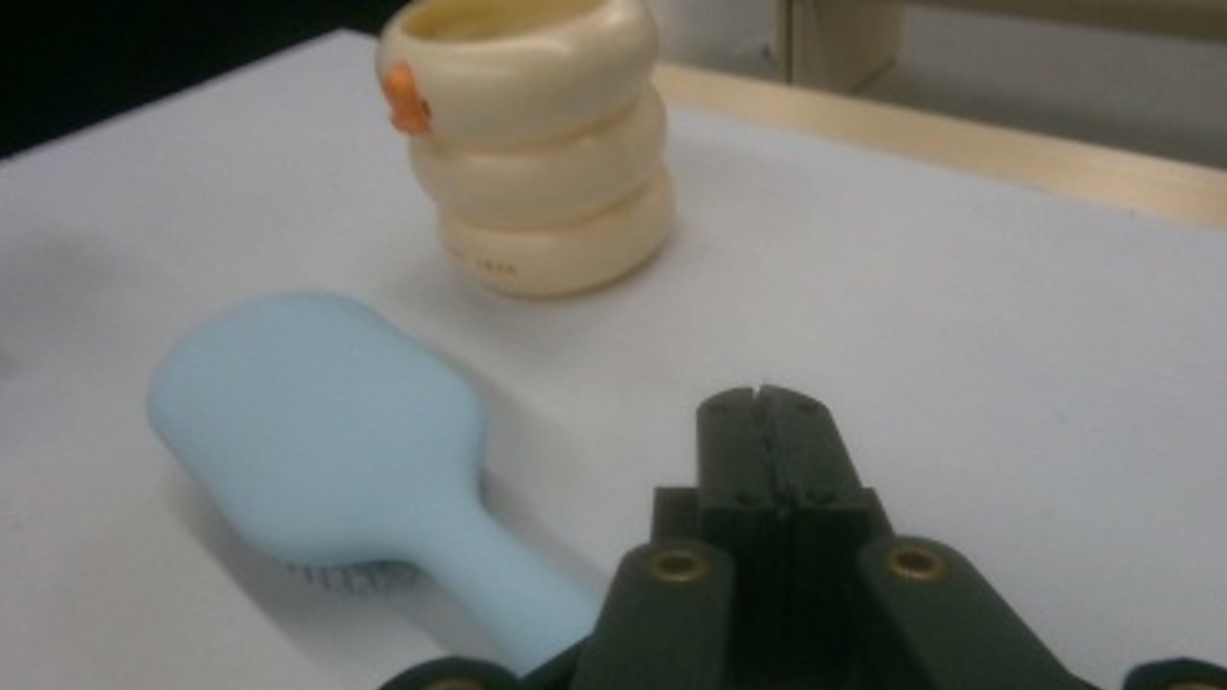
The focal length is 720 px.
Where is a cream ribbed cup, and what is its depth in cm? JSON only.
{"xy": [538, 150], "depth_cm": 25.2}
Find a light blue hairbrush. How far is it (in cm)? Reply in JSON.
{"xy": [320, 426], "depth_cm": 19.9}
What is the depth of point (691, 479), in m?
0.224
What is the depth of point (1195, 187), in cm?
35.5
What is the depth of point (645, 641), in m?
0.060
